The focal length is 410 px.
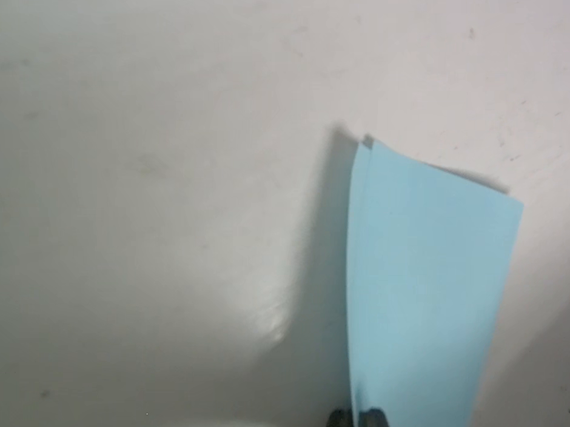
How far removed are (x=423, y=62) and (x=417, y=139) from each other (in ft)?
0.055

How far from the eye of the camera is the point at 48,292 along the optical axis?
0.071 metres

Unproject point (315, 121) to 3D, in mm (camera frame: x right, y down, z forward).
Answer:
(7, -17, 82)

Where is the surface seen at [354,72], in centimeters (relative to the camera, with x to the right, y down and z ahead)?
(1.5, -2.8, 8.3)

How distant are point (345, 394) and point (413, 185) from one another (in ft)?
0.166

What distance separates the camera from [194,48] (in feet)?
0.235

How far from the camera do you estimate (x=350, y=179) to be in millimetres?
88

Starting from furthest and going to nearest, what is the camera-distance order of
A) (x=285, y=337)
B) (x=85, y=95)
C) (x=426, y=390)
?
(x=426, y=390)
(x=285, y=337)
(x=85, y=95)

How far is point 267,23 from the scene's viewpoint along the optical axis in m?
0.075

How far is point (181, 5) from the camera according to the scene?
0.070 m

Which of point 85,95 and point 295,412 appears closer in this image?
point 85,95

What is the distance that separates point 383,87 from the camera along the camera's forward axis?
0.283 feet

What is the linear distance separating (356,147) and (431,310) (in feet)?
0.161

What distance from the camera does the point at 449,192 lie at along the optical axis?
9.9cm

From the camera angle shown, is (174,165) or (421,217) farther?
(421,217)

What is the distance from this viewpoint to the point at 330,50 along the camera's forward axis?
0.263 ft

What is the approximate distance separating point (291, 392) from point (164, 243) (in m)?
0.043

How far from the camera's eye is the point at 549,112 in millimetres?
110

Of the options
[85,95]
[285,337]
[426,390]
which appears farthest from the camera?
[426,390]

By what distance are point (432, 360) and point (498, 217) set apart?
42 mm

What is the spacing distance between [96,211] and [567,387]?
163 mm

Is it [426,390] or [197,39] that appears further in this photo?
[426,390]

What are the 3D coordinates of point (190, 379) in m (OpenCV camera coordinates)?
(-0.017, 0.029, 0.084)
